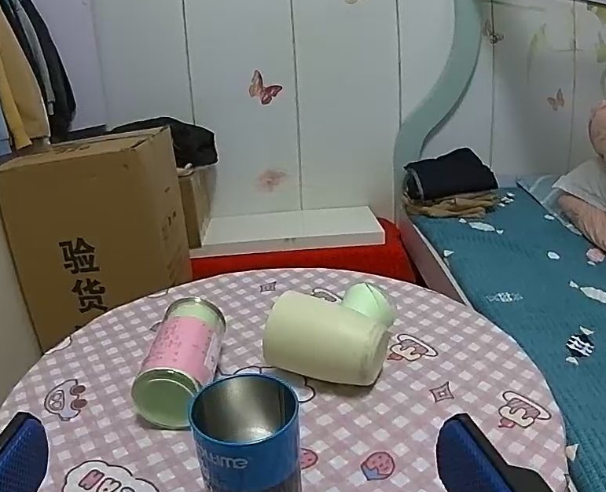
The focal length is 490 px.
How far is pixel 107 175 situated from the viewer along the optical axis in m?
1.098

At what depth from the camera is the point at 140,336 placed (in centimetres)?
55.0

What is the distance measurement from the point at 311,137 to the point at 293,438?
1.642m

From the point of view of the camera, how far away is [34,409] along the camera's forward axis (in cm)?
41.8

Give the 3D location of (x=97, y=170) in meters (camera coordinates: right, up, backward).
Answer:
(-0.489, 0.190, -1.090)

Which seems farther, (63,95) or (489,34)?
(489,34)

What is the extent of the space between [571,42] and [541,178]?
0.603 metres

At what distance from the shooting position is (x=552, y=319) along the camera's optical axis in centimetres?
103.3

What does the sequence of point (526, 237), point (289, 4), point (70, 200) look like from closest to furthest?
1. point (70, 200)
2. point (526, 237)
3. point (289, 4)

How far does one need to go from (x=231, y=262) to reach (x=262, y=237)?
0.150 m

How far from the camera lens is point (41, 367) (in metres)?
0.488

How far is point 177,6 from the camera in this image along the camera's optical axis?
62.70 inches

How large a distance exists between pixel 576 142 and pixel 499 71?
482 millimetres

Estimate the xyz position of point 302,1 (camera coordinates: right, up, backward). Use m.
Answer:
(0.021, 0.894, -1.624)

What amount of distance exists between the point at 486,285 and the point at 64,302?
114.5cm

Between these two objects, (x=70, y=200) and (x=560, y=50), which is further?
(x=560, y=50)

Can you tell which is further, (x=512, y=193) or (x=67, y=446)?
(x=512, y=193)

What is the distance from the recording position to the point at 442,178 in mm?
1639

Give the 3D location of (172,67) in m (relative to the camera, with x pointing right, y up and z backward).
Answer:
(-0.467, 0.671, -1.679)

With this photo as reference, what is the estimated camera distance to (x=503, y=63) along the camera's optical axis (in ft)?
5.652

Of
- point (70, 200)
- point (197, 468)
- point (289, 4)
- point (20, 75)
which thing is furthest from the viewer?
point (289, 4)

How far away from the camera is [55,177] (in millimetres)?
1088

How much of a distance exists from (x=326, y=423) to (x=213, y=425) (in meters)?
0.155
